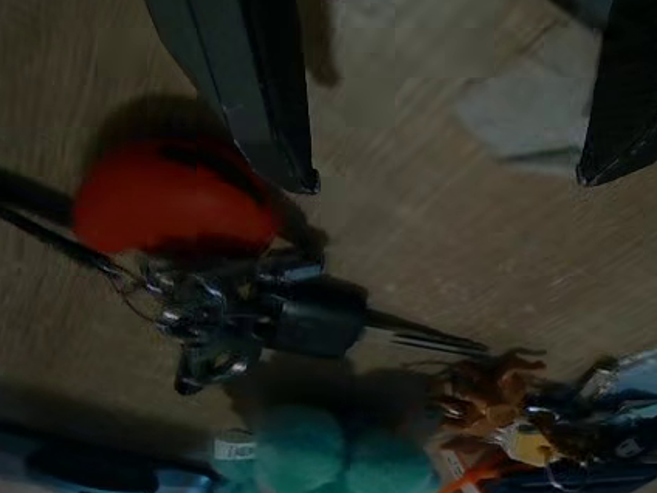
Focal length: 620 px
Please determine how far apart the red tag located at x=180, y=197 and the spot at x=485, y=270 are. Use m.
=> 0.09
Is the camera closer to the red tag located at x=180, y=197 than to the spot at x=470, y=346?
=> Yes
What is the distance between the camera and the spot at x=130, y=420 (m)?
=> 0.28
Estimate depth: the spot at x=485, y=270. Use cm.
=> 17
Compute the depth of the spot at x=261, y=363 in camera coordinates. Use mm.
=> 226
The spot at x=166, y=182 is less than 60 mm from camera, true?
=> No
